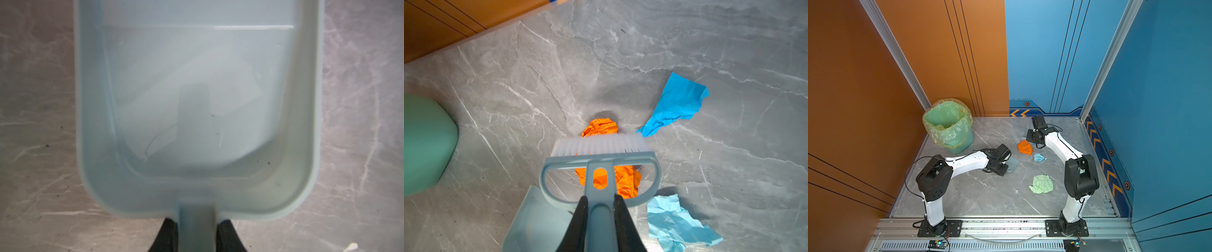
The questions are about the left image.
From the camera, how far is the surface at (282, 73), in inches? Close to 3.6 inches.
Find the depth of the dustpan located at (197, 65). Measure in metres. The depth is 0.089 metres.
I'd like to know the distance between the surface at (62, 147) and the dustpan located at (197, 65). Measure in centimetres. I'd say 10.7 centimetres.
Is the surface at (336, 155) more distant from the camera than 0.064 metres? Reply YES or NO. YES
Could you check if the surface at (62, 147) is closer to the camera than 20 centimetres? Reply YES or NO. YES
